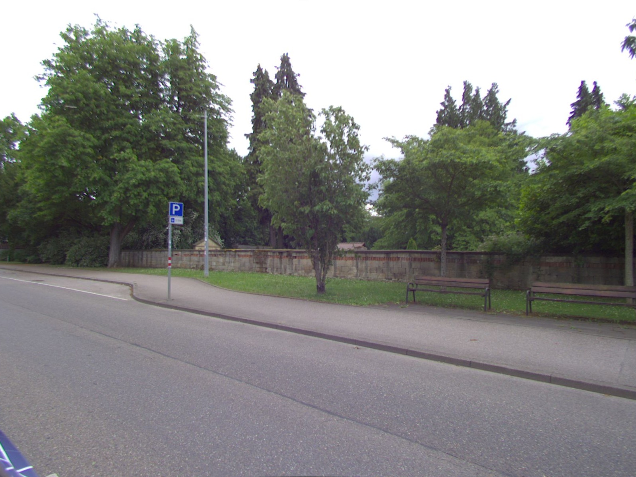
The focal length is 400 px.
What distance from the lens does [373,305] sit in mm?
10881

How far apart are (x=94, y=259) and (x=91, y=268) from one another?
0.69 meters

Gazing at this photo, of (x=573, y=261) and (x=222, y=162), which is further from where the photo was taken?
(x=222, y=162)

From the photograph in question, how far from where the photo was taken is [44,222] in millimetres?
32711

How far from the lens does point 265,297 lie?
12499 millimetres

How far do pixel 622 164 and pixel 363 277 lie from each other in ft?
32.8

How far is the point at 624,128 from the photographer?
12167 mm

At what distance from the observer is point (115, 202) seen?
24469 mm

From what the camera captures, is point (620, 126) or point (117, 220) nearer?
point (620, 126)

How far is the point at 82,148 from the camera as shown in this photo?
79.4 feet

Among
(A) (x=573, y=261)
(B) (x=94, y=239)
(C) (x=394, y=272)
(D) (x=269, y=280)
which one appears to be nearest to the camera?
(A) (x=573, y=261)

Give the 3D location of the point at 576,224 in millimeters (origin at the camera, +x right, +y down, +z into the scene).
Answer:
(7963, -419, 12450)

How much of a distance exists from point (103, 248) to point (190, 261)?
35.1ft

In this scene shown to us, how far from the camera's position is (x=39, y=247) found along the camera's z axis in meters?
39.1

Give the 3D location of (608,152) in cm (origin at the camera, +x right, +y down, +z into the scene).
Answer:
(818, -236, 1140)

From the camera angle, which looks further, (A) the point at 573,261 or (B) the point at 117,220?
(B) the point at 117,220

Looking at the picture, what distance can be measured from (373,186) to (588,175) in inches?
258

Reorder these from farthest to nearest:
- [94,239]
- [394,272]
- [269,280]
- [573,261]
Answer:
1. [94,239]
2. [269,280]
3. [394,272]
4. [573,261]

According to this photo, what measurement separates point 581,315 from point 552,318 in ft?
3.25

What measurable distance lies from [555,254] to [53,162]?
25927 mm

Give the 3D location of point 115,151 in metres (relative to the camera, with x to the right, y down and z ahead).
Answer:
(-13.21, -5.52, 25.44)

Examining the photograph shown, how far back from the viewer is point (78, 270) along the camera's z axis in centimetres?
2812

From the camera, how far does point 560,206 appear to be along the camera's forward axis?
12.1m
